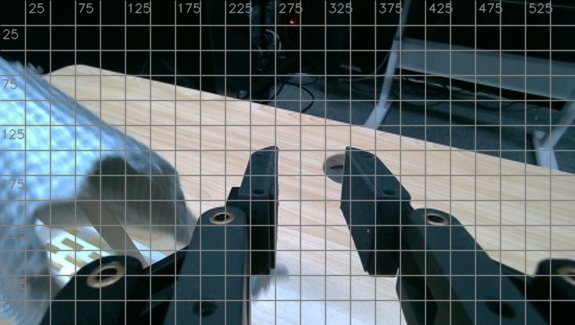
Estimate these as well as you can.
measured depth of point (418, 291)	6.8 cm
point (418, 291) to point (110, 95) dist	50.9 cm
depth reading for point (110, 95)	45.4 cm
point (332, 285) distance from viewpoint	22.0 cm
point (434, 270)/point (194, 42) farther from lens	Point (194, 42)
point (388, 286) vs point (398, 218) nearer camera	Point (398, 218)
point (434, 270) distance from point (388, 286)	18.3 cm
